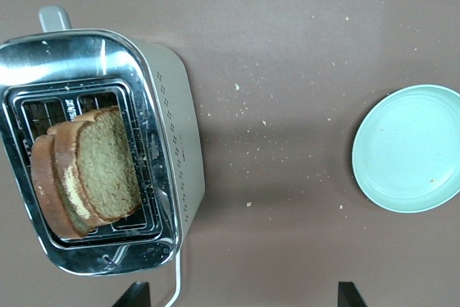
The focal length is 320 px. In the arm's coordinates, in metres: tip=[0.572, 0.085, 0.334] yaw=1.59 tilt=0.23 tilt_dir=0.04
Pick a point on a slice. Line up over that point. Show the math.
Slice: at (61, 216)
Going straight down, the gripper lands at: (256, 139)
Gap right in the picture ≈ -0.167 m
Gap up in the picture ≈ -0.011 m
Picture right, in the arm's axes = (cos(yaw), sin(yaw)) = (cos(1.59), sin(1.59)) = (-0.019, 1.000)
Picture up, in the arm's axes = (-sin(yaw), cos(yaw)) = (-1.000, -0.019)
Move = gap right × picture right + gap up × picture up = -0.167 × (-0.019, 1.000) + (-0.011) × (-1.000, -0.019) = (0.014, -0.167) m
New position = tip + move = (0.572, 0.085) + (0.014, -0.167) = (0.586, -0.082) m
Length of the move = √(0.014² + (-0.167)²) = 0.168 m
Lined up before moving (within 0.02 m)? 0.168 ≥ 0.02, so no
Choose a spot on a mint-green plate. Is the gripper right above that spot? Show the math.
Mint-green plate: at (418, 144)
Going straight down, the gripper lands at: (256, 139)
Gap right in the picture ≈ 0.253 m
Gap up in the picture ≈ -0.012 m
Picture right, in the arm's axes = (cos(yaw), sin(yaw)) = (cos(1.59), sin(1.59)) = (-0.019, 1.000)
Picture up, in the arm's axes = (-sin(yaw), cos(yaw)) = (-1.000, -0.019)
Move = gap right × picture right + gap up × picture up = 0.253 × (-0.019, 1.000) + (-0.012) × (-1.000, -0.019) = (0.007, 0.253) m
New position = tip + move = (0.572, 0.085) + (0.007, 0.253) = (0.579, 0.338) m
Length of the move = √(0.007² + 0.253²) = 0.253 m
Lined up (within 0.02 m)? 0.253 ≥ 0.02, so no
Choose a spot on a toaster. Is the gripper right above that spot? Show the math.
Toaster: at (62, 72)
Going straight down, the gripper lands at: (256, 139)
Gap right in the picture ≈ -0.166 m
Gap up in the picture ≈ 0.108 m
Picture right, in the arm's axes = (cos(yaw), sin(yaw)) = (cos(1.59), sin(1.59)) = (-0.019, 1.000)
Picture up, in the arm's axes = (-sin(yaw), cos(yaw)) = (-1.000, -0.019)
Move = gap right × picture right + gap up × picture up = -0.166 × (-0.019, 1.000) + 0.108 × (-1.000, -0.019) = (-0.105, -0.168) m
New position = tip + move = (0.572, 0.085) + (-0.105, -0.168) = (0.467, -0.083) m
Length of the move = √((-0.105)² + (-0.168)²) = 0.198 m
Lined up (within 0.02 m)? 0.198 ≥ 0.02, so no
